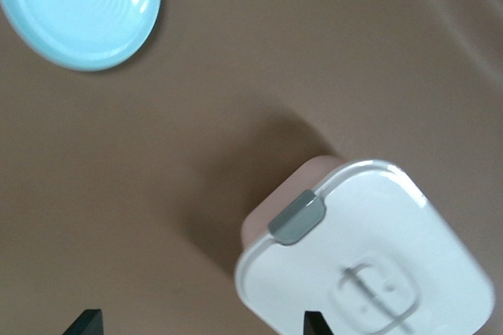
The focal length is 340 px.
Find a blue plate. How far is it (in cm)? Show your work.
Location: (81, 21)
Edge pixels: (13, 28), (152, 28)
Apparent size = 152 - 13 = 139 px
True size ≈ 16.4 cm
Distance = focal length · true size / apparent size = 340 · 16.4 / 139 = 40.1 cm
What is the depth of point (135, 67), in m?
0.446
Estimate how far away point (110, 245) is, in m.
0.536
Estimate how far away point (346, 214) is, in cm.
37.9
